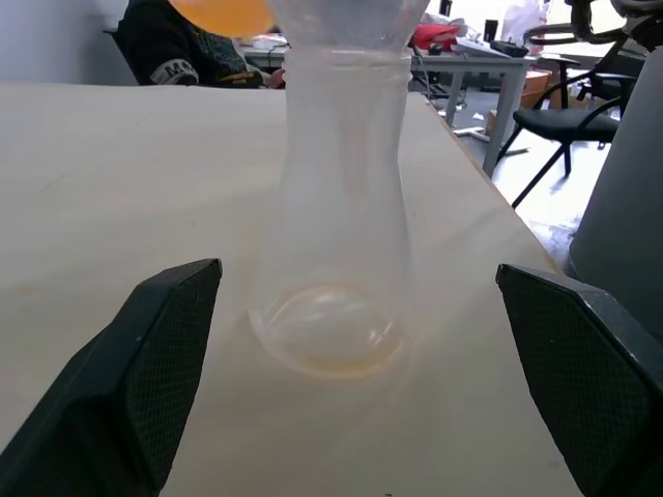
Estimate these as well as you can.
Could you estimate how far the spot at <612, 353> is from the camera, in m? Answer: About 0.063 m.
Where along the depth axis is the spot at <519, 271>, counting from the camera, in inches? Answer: Roughly 3.5 in.
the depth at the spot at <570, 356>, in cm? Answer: Roughly 7.3 cm from the viewpoint.
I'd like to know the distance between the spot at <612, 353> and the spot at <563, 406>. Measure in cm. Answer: Somewhere around 1.7 cm.
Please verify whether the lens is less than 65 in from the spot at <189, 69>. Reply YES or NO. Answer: YES
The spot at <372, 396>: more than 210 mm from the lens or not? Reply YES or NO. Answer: NO
